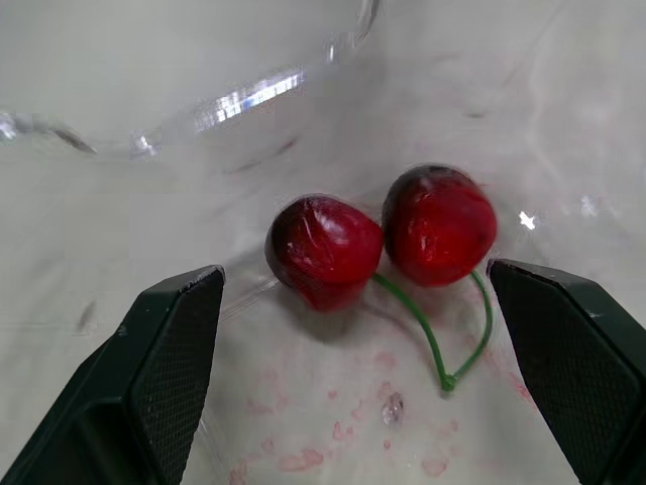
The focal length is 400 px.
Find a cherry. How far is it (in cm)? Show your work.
Location: (438, 219)
Edge pixels: (394, 183), (476, 265)
Size in the image = √((476 - 394)² + (265 - 183)²) = 116 px
Actual size ≈ 3.1 cm
Distance from the camera = focal length · actual size / size in the image = 400 · 3.1 / 116 = 10.7 cm
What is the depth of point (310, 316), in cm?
12.3
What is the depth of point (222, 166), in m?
0.137
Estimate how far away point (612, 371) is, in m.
0.060
